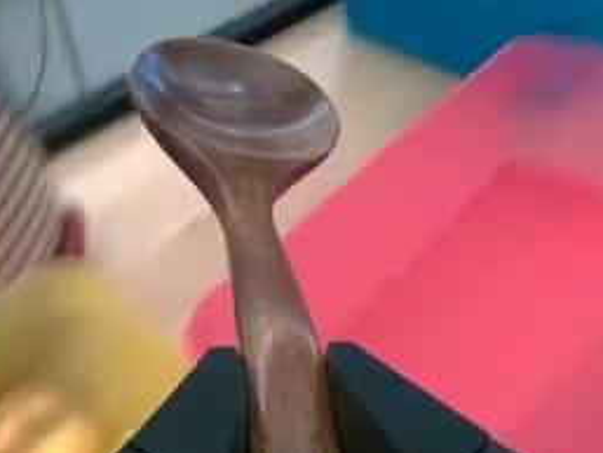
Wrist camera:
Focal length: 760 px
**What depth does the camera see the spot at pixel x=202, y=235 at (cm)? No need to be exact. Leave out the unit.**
39

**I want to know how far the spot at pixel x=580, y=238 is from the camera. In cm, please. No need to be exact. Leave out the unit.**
38

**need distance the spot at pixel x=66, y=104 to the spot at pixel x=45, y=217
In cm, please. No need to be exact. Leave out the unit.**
14

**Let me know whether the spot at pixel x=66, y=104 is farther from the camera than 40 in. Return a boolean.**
False

